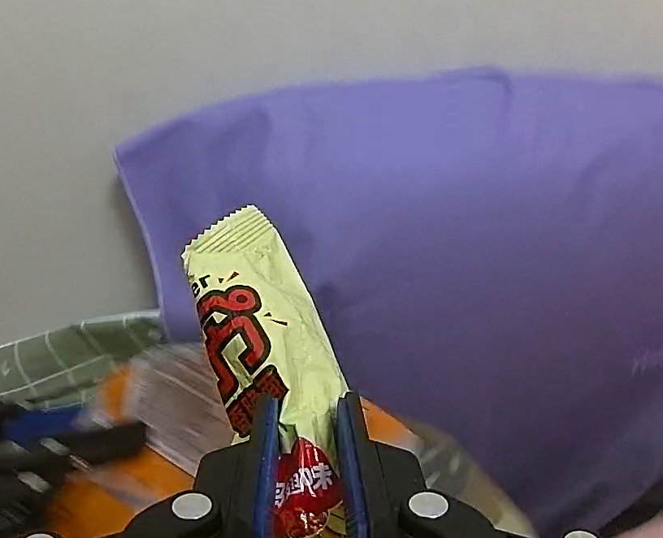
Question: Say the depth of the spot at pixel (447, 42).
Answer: 46.7 cm

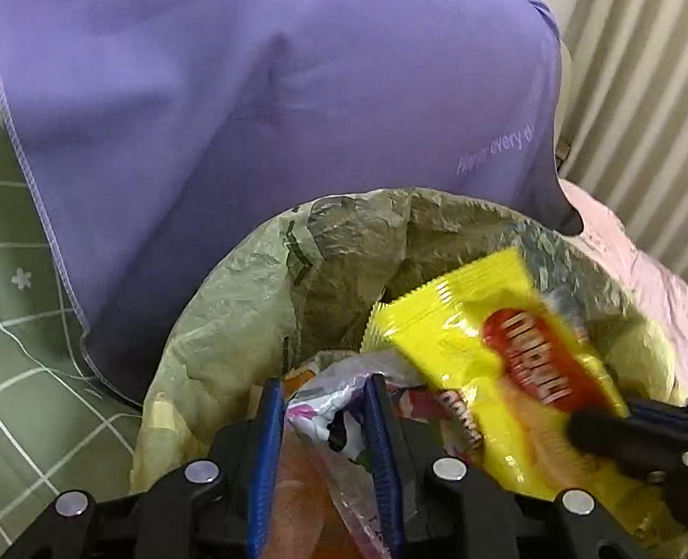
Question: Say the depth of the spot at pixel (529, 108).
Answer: 66.3 cm

